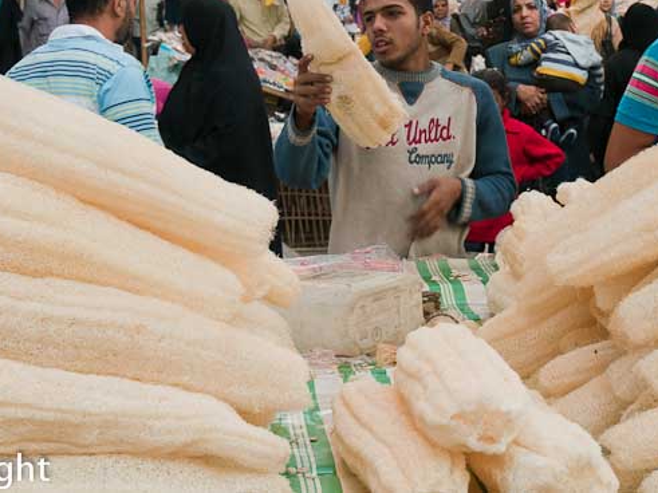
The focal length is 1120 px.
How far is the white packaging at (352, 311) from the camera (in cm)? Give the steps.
Edge pixels: (282, 316), (422, 300)
Real size ~ 30.8 cm
Size in pixels = sqrt((422 - 282)**2 + (316 - 300)**2) = 141 px
Distance from the camera = focal length * real size / size in pixels = 1120 * 30.8 / 141 = 244.7 cm
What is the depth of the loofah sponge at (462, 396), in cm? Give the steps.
Edge pixels: (395, 387), (528, 388)
Real size ~ 18.2 cm
Size in pixels = sqrt((528 - 395)**2 + (388 - 387)**2) = 133 px
Distance from the camera = focal length * real size / size in pixels = 1120 * 18.2 / 133 = 153.3 cm
